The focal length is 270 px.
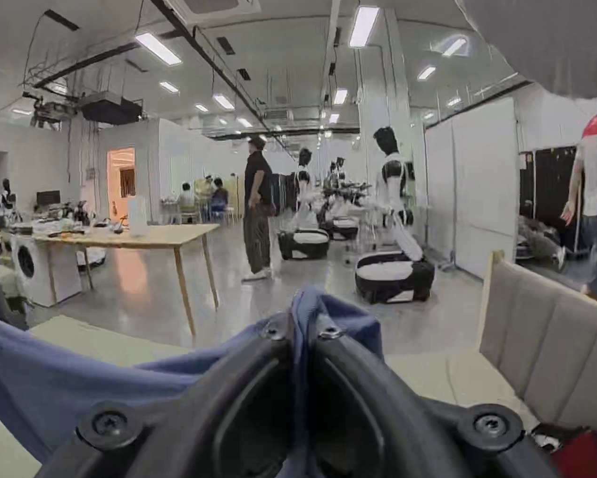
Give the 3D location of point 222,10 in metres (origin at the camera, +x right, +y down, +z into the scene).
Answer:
(-0.943, -2.700, 2.331)

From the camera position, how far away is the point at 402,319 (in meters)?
1.99

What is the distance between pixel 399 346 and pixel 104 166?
8.37m

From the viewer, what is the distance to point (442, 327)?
70.04 inches

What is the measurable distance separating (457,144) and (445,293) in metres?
1.63

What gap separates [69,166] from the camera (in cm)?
548.4

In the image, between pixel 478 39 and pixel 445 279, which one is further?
pixel 478 39

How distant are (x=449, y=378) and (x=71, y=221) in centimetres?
334.8

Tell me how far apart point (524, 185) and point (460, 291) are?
2429 millimetres

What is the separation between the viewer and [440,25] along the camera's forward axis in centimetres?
453.4

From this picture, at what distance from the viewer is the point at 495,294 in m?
0.73

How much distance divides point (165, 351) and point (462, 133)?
3152 millimetres

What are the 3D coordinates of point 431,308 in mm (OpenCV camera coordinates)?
(1132, 625, 2092)

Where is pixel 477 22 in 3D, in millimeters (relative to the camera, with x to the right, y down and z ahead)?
(669, -767, 611)

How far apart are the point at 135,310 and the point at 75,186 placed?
6208 millimetres

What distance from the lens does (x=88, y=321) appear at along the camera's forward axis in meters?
1.90

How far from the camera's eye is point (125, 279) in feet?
10.03

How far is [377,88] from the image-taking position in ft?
16.63

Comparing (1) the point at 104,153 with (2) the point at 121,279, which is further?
(1) the point at 104,153

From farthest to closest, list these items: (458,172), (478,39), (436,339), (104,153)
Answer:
1. (104,153)
2. (478,39)
3. (458,172)
4. (436,339)

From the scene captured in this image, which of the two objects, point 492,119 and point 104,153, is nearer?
point 492,119

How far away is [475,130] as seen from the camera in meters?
2.18

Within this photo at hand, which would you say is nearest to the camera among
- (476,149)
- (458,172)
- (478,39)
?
(476,149)
